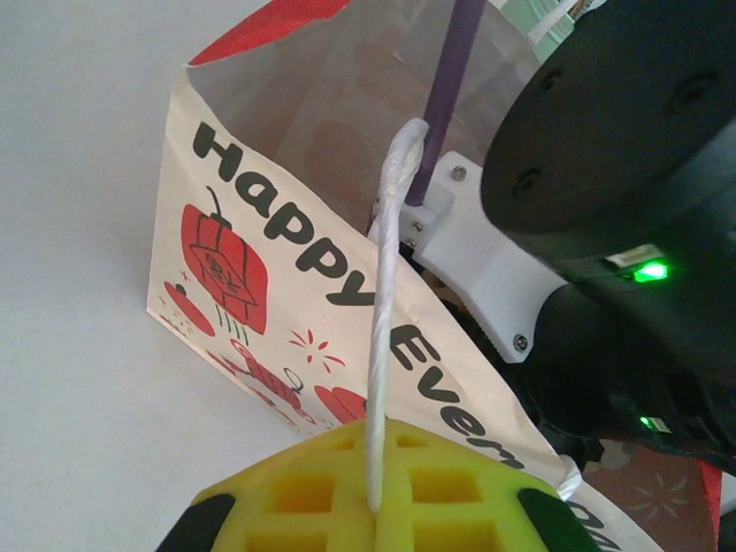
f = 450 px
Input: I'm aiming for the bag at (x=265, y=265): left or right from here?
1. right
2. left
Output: 2
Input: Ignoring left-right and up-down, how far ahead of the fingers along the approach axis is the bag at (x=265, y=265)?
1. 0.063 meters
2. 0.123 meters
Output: 1
